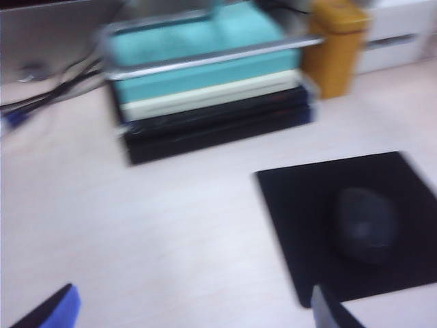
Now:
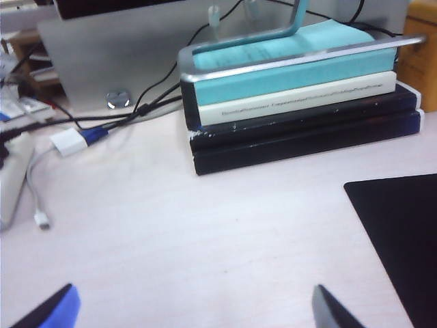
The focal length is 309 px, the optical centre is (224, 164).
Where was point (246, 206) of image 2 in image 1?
[175, 197]
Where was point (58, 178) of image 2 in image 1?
out of view
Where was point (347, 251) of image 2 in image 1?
[252, 233]
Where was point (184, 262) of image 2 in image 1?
[124, 253]
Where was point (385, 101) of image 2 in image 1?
[287, 97]
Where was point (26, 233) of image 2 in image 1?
out of view
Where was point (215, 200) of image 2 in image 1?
[147, 192]
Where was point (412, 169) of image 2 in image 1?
[306, 157]
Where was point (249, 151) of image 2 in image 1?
[176, 143]
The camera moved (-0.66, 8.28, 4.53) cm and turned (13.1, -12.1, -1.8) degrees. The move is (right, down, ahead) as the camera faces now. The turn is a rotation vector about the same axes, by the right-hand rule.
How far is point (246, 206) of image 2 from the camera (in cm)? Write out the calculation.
Match in image 1: (175, 197)
Lens distortion: small
Corrected for the turn = (175, 197) rotated by (-13.1, 12.1, 1.8) degrees = (238, 270)
Parallax in y = 270 - 206 = 64 px
Pixels from centre = 270 - 164 = 106 px
Depth = (focal length * move down - pixels from centre * move ahead) / parallax = (309 * 8.28 - 106 * 4.53) / 64 = (2558.52 - 480.18) / 64 = 2078.34 / 64 = 32.5 cm
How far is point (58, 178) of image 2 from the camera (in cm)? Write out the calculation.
Match in image 1: out of view, so can't triangulate
Depth by eye: about 41.4 cm
